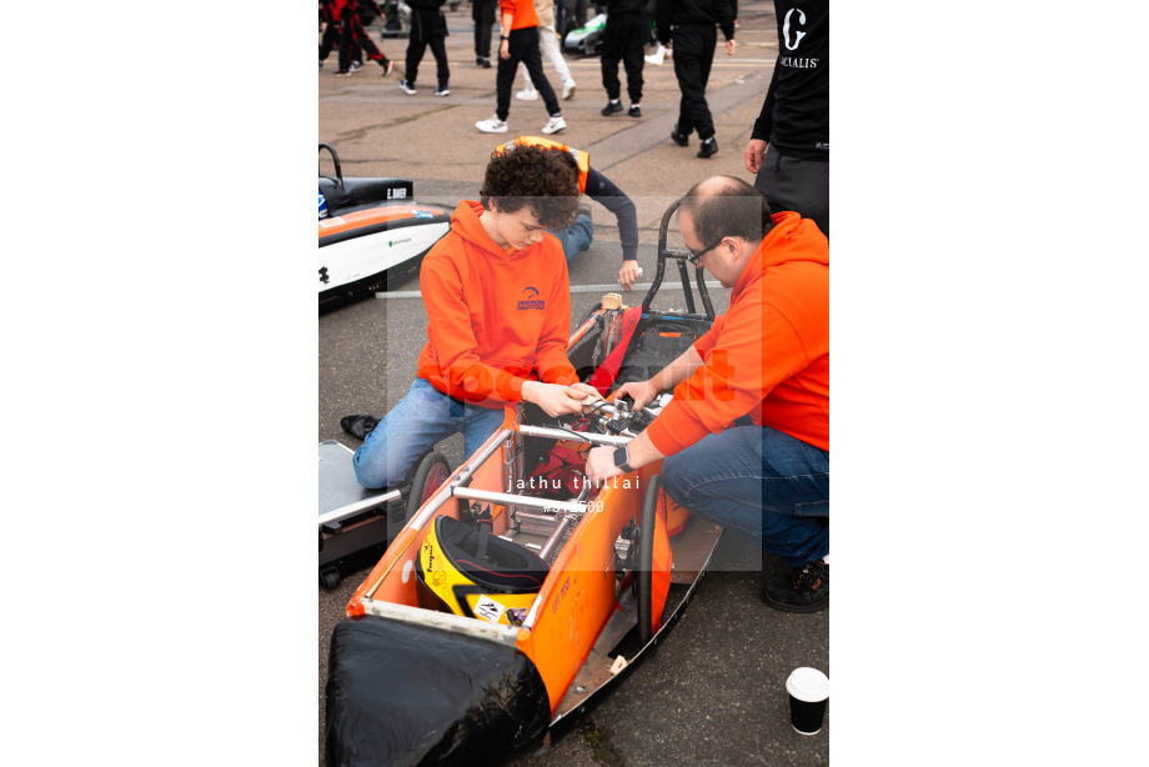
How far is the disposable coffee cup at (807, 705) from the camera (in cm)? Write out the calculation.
Endpoints: (807, 666), (807, 734)
True size: about 21.4 cm
Size in the image = 734 - 666 = 68 px
Focal length: about 880 px
Distance = focal length * true size / size in the image = 880 * 21.4 / 68 = 276.9 cm
